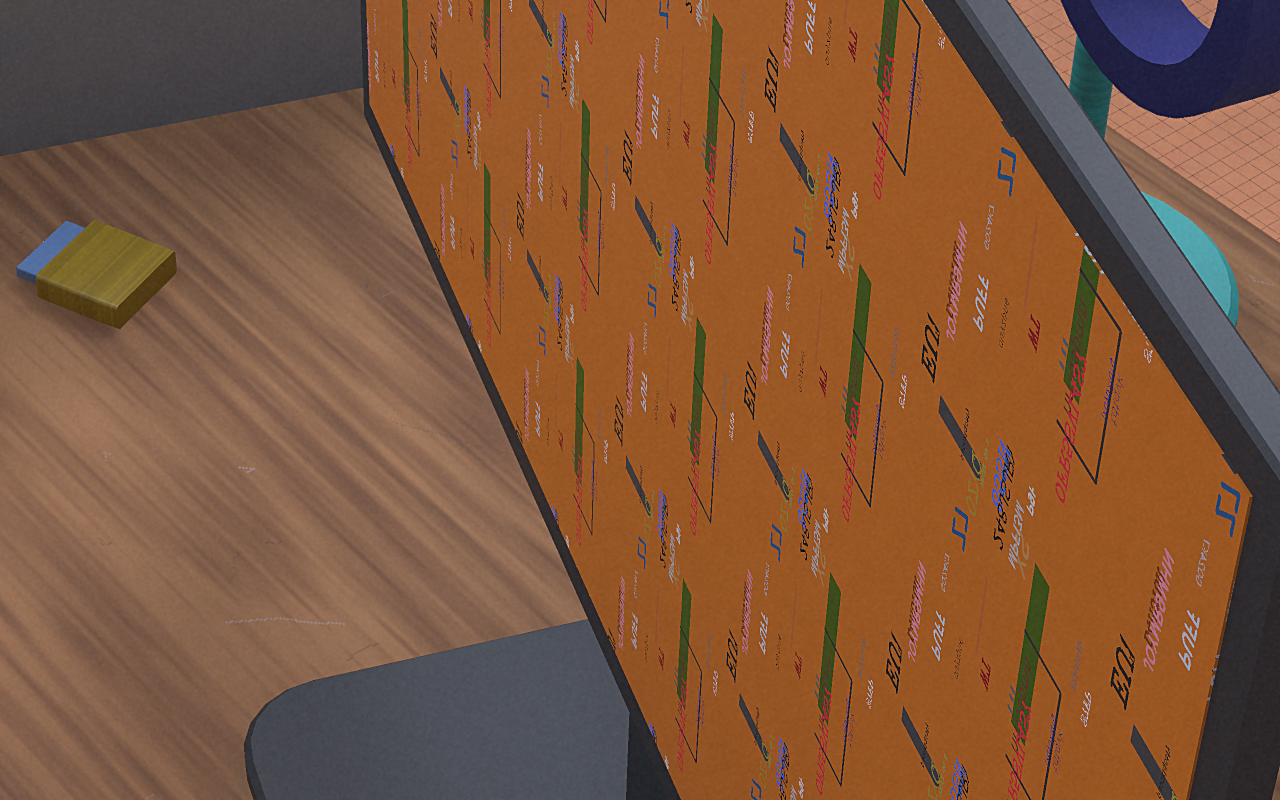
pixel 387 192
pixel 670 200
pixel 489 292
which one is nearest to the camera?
pixel 670 200

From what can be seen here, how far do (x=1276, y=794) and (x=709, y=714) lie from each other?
24.7 cm

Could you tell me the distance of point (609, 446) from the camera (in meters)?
0.799

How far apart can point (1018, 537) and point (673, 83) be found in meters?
0.172

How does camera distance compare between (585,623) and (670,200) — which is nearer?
(670,200)

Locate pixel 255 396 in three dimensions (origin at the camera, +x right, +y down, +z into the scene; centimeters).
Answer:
(-11.9, -0.1, 105.0)

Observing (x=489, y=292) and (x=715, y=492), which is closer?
(x=715, y=492)

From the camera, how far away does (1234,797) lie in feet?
1.613

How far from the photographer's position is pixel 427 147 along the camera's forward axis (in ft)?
3.045

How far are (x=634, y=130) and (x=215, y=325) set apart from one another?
37.7 cm

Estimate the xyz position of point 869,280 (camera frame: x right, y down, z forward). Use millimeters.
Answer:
(40, -21, 595)

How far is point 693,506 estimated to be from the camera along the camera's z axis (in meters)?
0.737

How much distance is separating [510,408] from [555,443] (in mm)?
45

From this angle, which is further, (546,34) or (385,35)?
(385,35)

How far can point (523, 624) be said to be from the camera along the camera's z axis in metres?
0.981

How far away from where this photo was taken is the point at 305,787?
920mm

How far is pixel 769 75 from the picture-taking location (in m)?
0.627

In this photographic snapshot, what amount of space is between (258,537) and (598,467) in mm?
219

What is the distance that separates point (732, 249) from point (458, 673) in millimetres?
309

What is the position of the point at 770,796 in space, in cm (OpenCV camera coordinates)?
(2.8, 8.5, 72.4)

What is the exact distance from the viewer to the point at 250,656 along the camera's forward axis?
96.9 cm

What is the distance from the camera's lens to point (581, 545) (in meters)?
0.846

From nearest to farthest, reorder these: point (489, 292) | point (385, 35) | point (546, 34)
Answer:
point (546, 34), point (489, 292), point (385, 35)
